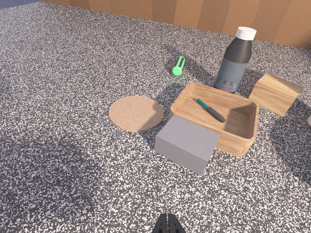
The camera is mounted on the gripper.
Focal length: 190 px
In terms of distance to the camera, between the screwdriver @ x=178, y=65 and the bottle @ x=235, y=61 the larger belongs to the screwdriver.
Weighing the plug @ x=212, y=111 against the block @ x=186, y=143 for camera distance, the nearer is the block.
Relative to the camera, the spot at x=55, y=139 sits at a depth of 26.1 centimeters.
Along the camera's viewing axis, the spot at x=64, y=190 is 20.7 centimeters out.
